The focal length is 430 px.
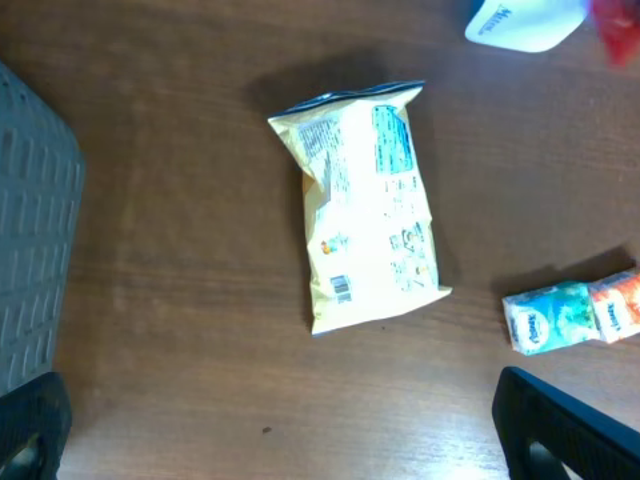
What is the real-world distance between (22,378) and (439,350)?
366mm

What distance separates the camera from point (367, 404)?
1.400 ft

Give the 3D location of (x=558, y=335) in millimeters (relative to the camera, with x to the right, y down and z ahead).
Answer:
(219, 89, 416)

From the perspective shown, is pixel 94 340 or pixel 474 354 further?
pixel 474 354

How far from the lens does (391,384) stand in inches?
16.91

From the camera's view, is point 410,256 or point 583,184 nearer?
point 410,256

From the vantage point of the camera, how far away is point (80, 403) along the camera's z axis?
1.286 feet

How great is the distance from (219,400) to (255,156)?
0.778 feet

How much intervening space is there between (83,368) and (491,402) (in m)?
0.40

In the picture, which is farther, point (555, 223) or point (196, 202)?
point (555, 223)

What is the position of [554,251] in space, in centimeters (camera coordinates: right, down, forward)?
(23.2, 1.1, 44.9)

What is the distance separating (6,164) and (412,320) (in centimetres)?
35.7

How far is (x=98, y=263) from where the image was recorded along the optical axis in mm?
394

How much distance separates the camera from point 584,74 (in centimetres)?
45.1

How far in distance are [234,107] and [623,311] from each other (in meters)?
0.41

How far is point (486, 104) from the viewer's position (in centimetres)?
43.9

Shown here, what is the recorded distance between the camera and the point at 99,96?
394mm

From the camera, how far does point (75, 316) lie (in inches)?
15.41

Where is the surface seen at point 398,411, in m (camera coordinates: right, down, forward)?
(0.075, 0.168, 0.430)

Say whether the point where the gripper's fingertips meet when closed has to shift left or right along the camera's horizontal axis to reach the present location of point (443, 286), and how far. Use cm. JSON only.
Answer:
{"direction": "right", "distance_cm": 12.8}

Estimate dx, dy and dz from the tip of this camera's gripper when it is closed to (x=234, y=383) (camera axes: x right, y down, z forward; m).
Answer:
(-0.075, 0.104, 0.316)

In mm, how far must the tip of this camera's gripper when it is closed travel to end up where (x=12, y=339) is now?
277

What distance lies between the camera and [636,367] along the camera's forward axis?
46.0 cm

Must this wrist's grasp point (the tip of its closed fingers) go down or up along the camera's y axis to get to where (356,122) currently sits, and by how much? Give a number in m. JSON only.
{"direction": "up", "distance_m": 0.134}

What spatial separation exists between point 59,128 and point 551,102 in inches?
17.88
